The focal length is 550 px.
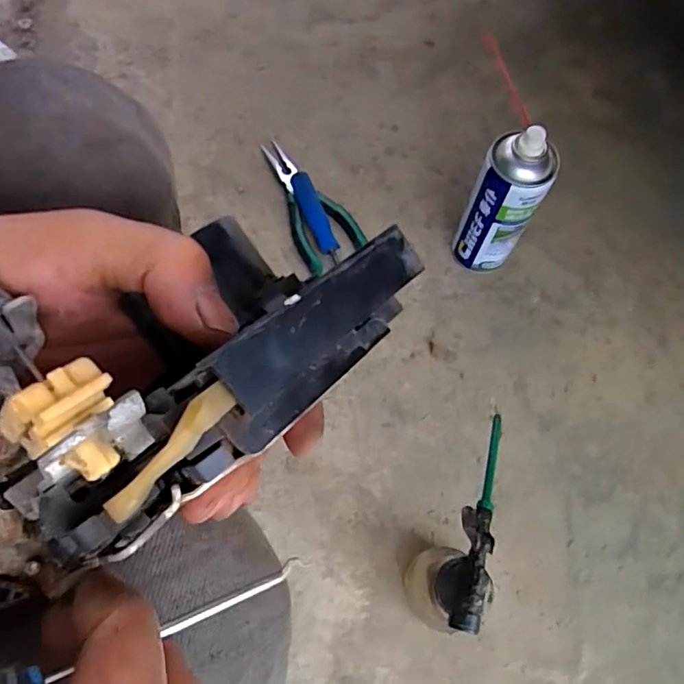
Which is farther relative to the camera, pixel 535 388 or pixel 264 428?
pixel 535 388

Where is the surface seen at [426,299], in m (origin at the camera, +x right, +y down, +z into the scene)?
(0.094, -0.048, 0.606)

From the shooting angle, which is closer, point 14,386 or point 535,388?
point 14,386

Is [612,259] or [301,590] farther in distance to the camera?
[612,259]

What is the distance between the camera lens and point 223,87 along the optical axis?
712mm

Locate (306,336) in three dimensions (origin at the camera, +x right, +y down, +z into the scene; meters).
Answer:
(-0.009, -0.001, 0.142)

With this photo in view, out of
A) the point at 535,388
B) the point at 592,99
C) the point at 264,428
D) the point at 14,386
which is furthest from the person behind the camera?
the point at 592,99

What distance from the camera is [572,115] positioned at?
702 millimetres

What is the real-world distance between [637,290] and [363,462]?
364 millimetres

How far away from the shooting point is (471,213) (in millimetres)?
551

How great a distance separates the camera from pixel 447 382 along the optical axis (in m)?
0.573

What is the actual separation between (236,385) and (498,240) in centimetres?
48.4

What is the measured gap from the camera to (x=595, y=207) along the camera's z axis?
25.55 inches

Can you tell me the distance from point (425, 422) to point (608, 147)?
1.406 feet

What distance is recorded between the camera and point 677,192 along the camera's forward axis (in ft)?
2.160

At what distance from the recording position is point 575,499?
54.2cm

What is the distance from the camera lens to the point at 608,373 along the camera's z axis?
571 mm

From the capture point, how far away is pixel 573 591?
507mm

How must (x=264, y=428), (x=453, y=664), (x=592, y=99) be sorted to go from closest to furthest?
(x=264, y=428), (x=453, y=664), (x=592, y=99)

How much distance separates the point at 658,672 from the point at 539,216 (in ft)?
1.533

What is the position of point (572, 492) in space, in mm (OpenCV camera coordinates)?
(230, 150, 543)

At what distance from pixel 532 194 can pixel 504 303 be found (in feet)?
0.479

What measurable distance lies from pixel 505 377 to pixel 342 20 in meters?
0.561
